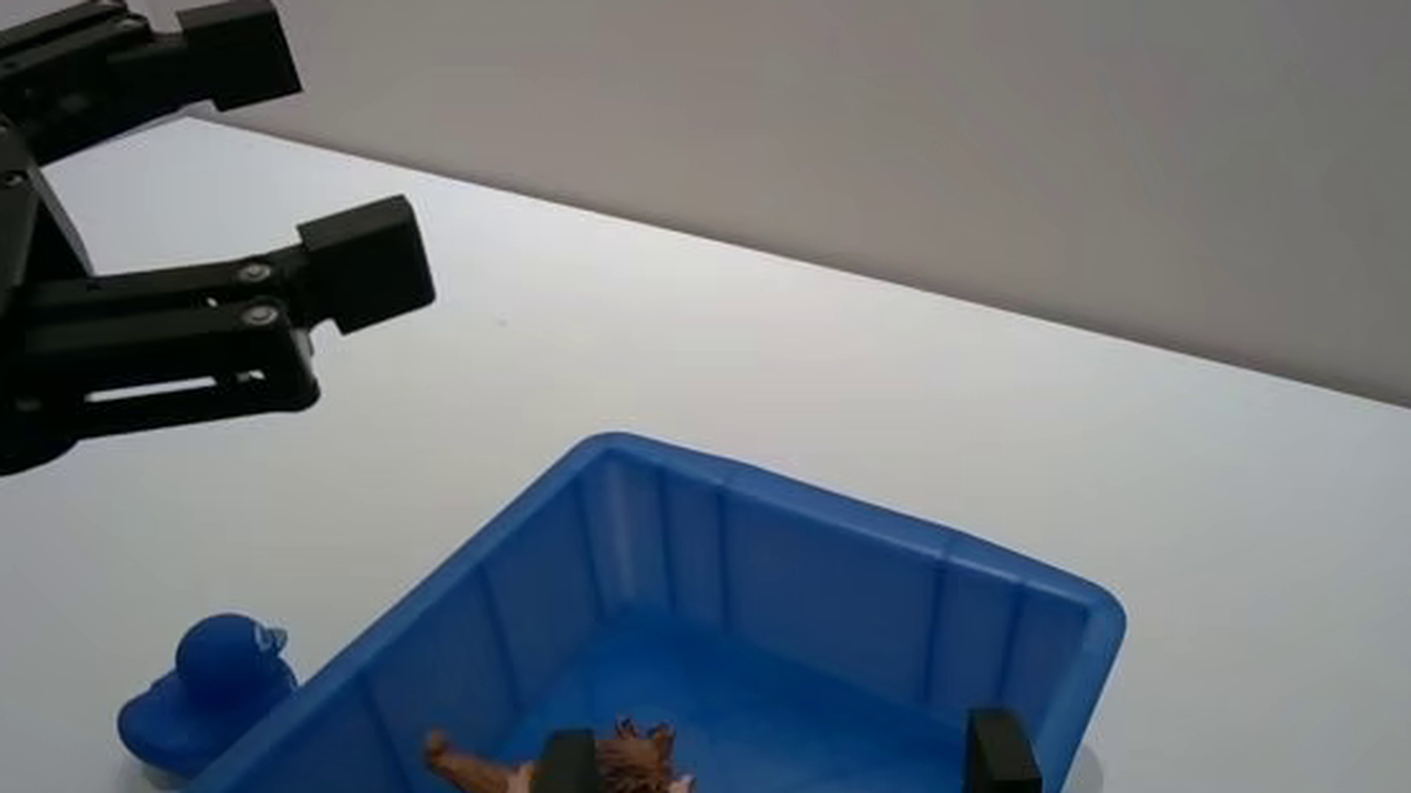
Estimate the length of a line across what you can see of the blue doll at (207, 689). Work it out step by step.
Real size ≈ 5.5 cm
Edge pixels: (135, 755), (275, 629)
Apparent size = √((275 - 135)² + (755 - 629)²) = 188 px
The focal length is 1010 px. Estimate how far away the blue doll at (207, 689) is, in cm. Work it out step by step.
Depth = focal length · real size / apparent size = 1010 · 5.5 / 188 = 29.5 cm
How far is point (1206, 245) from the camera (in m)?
0.463
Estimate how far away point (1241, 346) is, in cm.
48.0
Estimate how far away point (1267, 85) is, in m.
0.414
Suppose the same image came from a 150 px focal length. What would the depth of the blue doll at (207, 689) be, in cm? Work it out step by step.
Depth = focal length · real size / apparent size = 150 · 5.5 / 188 = 4.4 cm
